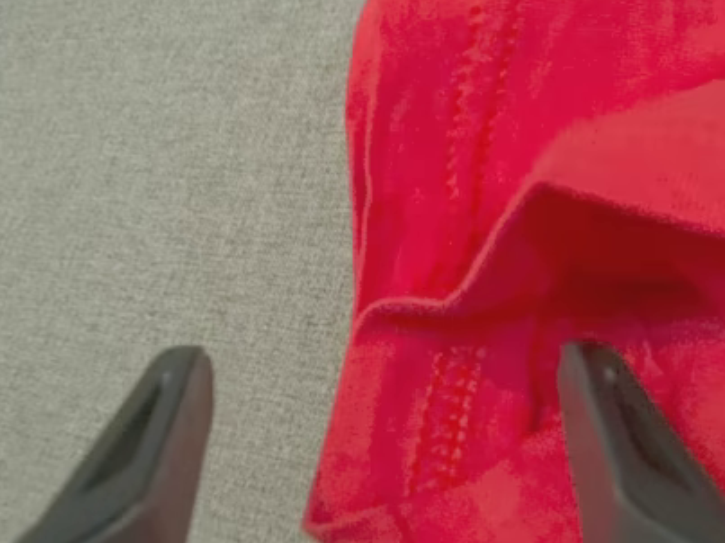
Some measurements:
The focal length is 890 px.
From the viewpoint of this photo, the point at <42, 391> is 21.7 cm away.
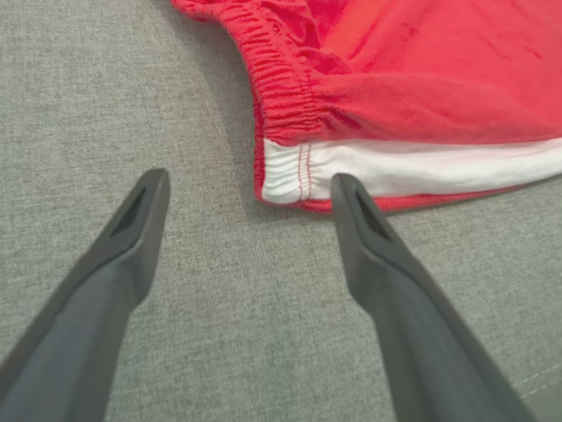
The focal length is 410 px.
From the viewpoint of this photo, the point at <455, 133> is 17.3 cm away.
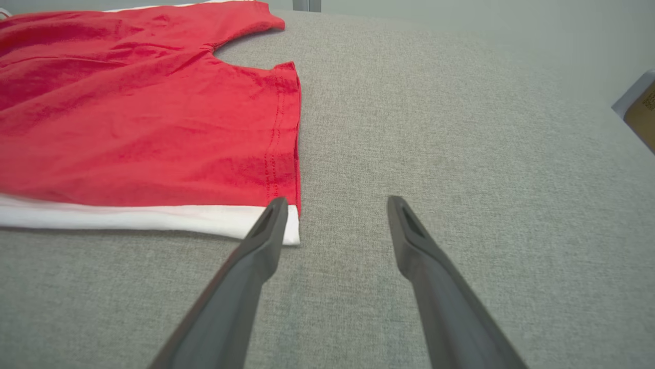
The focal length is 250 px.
From the viewpoint of this photo, the point at <363, 189> is 16.3 cm away.
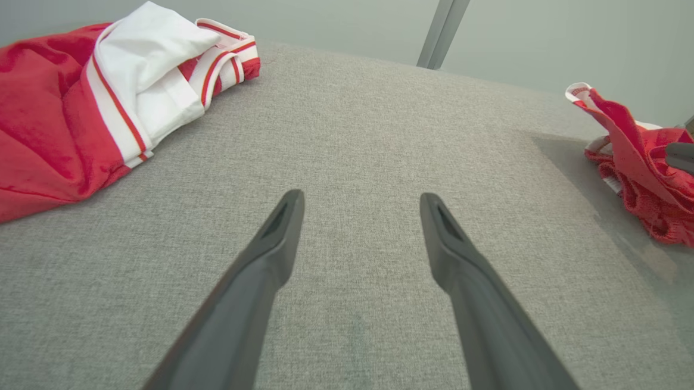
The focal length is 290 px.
From the viewpoint of this photo, the point at <352, 98> is 28.3 cm away.
